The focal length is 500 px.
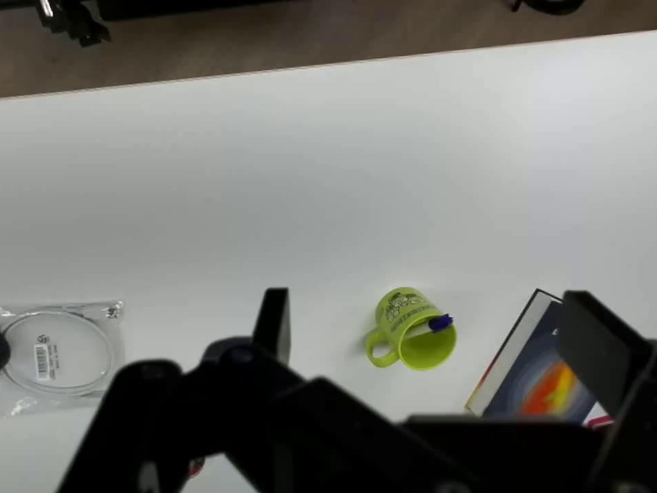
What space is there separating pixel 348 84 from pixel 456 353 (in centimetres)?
46.3

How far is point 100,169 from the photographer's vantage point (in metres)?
0.59

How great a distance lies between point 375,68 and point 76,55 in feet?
3.01

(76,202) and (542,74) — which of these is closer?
(76,202)

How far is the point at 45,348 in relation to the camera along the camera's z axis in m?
0.64

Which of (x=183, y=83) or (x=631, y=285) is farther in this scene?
(x=631, y=285)

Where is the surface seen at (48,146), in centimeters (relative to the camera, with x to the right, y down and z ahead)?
(-31.4, -11.2, 56.6)

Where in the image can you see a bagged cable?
(72, 357)

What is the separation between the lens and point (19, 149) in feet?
1.84

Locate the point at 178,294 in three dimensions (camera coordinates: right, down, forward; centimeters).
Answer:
(-19.8, 6.3, 66.3)

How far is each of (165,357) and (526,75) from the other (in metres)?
0.63

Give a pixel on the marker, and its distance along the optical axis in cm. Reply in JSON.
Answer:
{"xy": [432, 324], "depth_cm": 66.8}

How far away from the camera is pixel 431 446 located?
0.09m

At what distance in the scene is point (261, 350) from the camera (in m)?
0.12

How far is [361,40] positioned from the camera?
137.0 centimetres

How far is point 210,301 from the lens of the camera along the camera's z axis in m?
0.68

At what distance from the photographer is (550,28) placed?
1495mm

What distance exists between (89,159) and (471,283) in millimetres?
560

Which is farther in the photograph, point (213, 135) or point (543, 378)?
point (543, 378)
